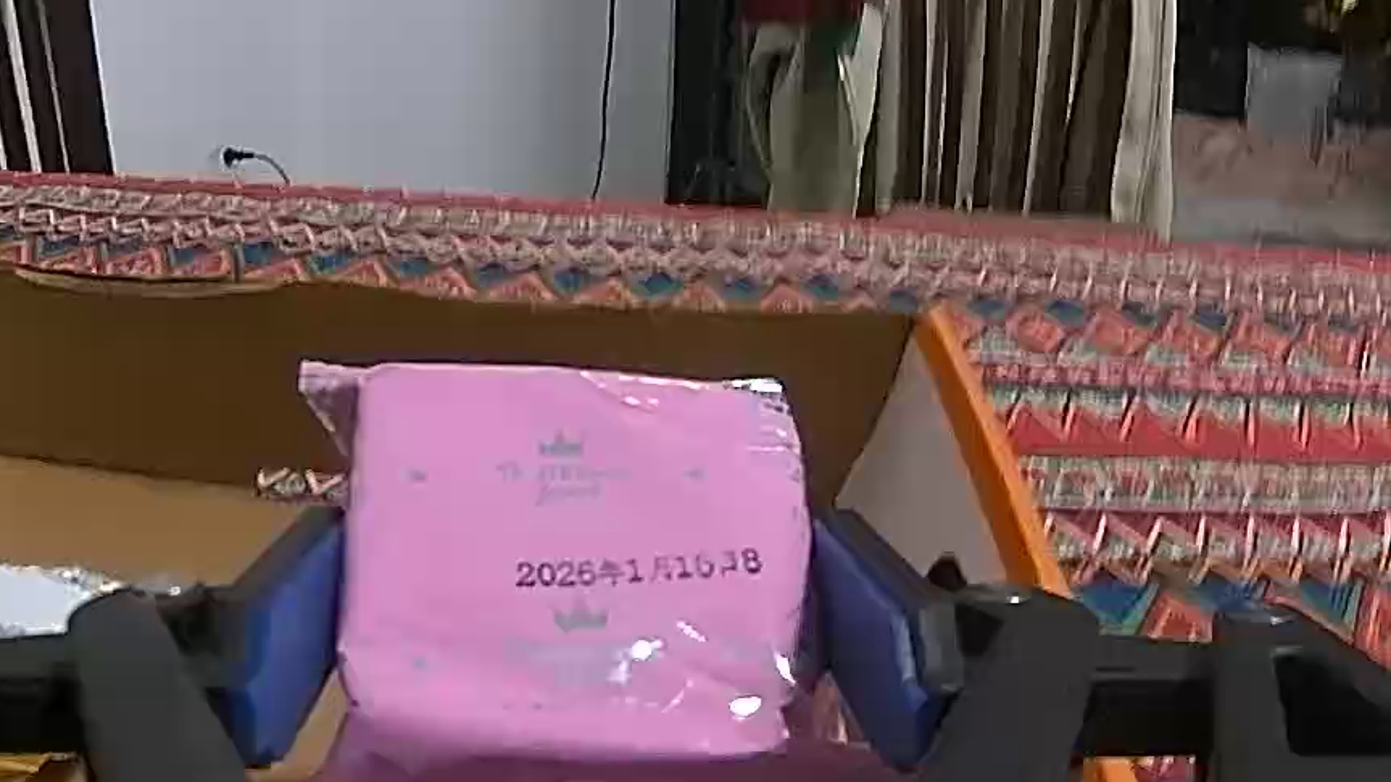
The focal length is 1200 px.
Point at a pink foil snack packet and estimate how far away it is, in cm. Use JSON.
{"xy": [576, 553], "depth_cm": 12.7}
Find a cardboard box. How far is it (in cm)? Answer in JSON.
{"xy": [2, 415], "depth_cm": 35.7}
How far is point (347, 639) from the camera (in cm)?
11.8
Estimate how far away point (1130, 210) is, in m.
1.53
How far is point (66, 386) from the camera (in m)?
0.35
